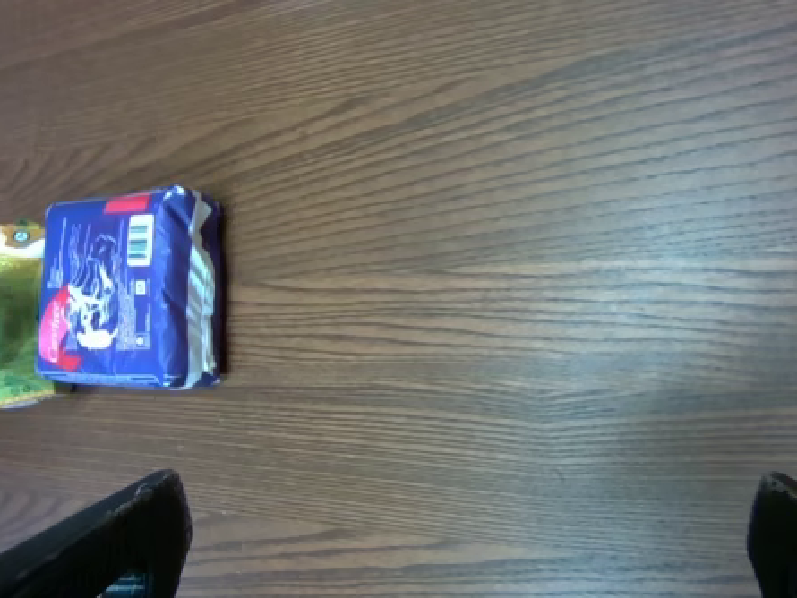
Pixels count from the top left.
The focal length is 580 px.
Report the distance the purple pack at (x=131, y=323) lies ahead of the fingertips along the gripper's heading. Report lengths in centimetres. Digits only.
25.9

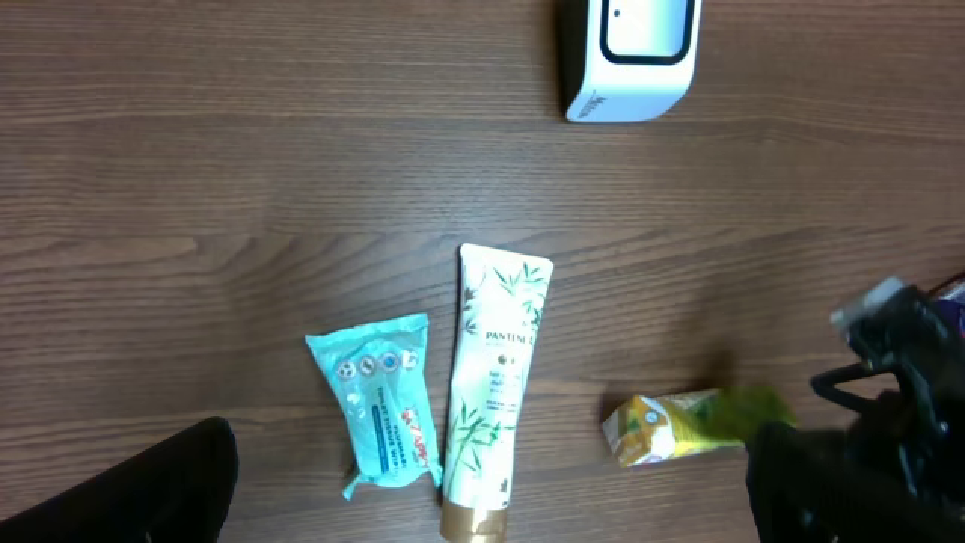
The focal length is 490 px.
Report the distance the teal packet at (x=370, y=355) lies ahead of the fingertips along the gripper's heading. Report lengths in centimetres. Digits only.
21.2

